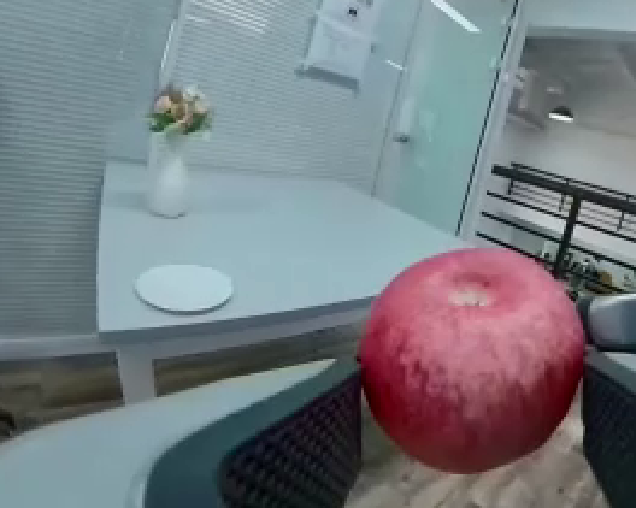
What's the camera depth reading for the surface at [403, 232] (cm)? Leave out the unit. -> 119.3
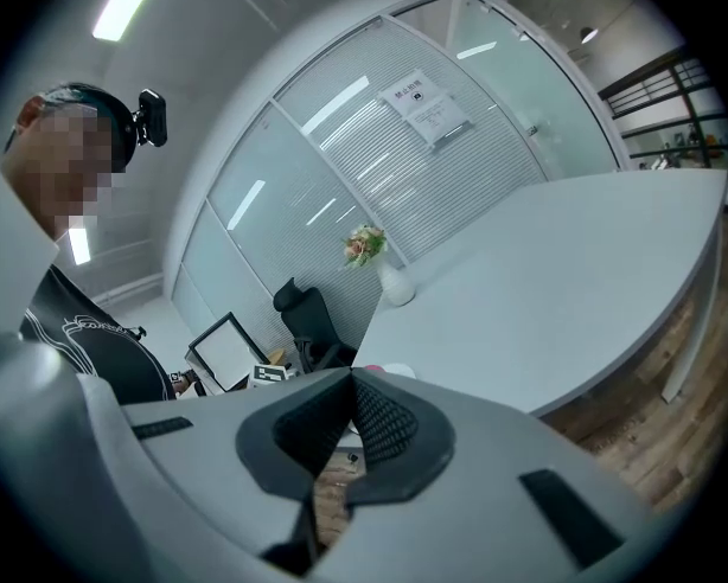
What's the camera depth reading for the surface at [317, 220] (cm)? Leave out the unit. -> 117.5
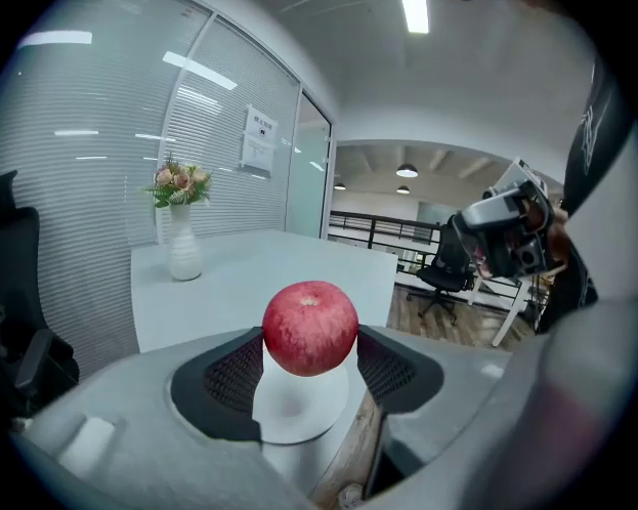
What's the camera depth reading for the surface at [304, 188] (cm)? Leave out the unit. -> 176.9
